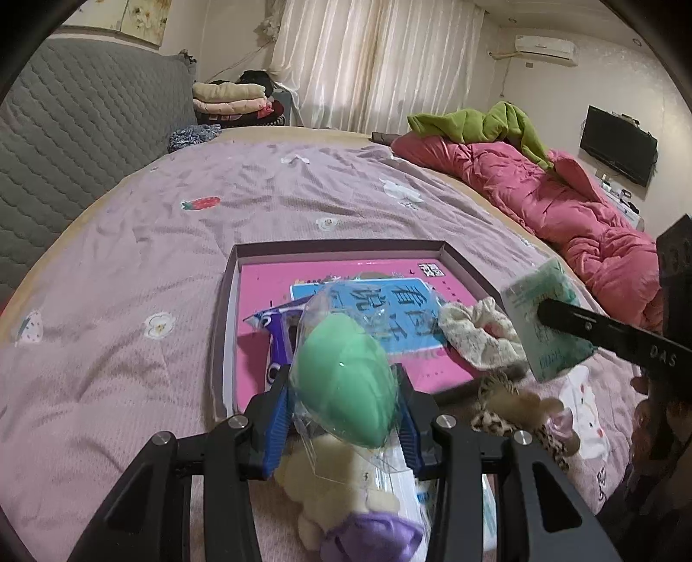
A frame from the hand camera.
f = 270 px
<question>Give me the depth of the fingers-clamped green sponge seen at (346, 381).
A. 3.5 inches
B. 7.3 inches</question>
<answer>A. 3.5 inches</answer>
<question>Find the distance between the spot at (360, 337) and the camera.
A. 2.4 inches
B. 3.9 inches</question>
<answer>B. 3.9 inches</answer>
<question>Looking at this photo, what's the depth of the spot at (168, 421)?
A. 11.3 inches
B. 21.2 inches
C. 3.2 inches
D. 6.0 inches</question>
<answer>D. 6.0 inches</answer>
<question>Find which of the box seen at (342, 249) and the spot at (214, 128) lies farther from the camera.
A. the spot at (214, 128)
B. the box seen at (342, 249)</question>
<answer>A. the spot at (214, 128)</answer>
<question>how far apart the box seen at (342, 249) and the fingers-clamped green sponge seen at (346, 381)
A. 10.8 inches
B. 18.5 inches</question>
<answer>A. 10.8 inches</answer>
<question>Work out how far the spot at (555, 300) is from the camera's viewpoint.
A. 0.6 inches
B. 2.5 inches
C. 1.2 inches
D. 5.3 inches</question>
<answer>D. 5.3 inches</answer>
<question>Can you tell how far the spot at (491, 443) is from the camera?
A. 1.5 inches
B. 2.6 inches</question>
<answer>B. 2.6 inches</answer>
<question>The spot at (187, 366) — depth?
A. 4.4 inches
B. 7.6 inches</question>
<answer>B. 7.6 inches</answer>
